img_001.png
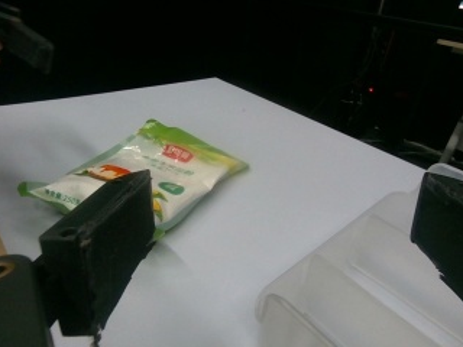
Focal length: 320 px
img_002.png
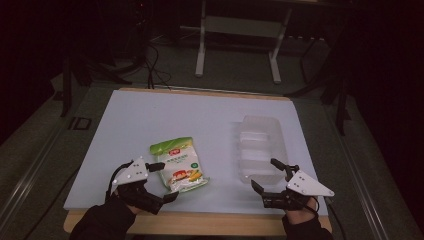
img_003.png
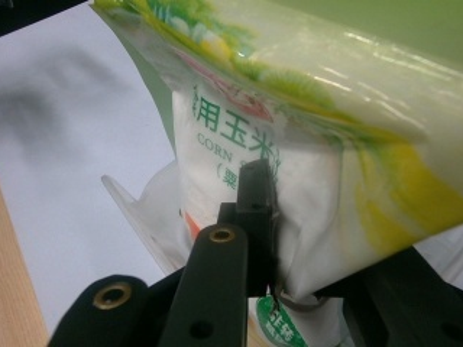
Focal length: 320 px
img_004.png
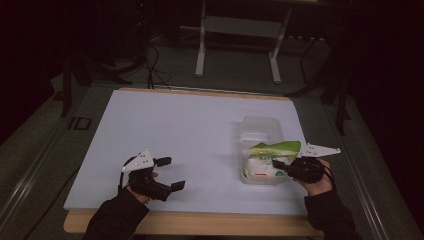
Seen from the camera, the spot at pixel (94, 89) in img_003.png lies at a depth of 38.1 cm.
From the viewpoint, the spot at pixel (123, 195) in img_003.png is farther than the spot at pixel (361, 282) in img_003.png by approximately 19.5 cm.
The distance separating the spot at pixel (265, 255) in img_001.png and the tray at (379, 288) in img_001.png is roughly 10.4 cm.
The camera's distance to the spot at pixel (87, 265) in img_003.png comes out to 22.5 cm.
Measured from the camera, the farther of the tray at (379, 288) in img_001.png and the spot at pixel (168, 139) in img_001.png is the spot at pixel (168, 139) in img_001.png.
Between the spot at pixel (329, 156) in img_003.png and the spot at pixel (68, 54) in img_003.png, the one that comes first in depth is the spot at pixel (329, 156) in img_003.png.
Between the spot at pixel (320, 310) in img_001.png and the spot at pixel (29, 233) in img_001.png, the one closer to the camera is the spot at pixel (320, 310) in img_001.png.
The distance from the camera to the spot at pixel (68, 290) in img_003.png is 21.5 cm.
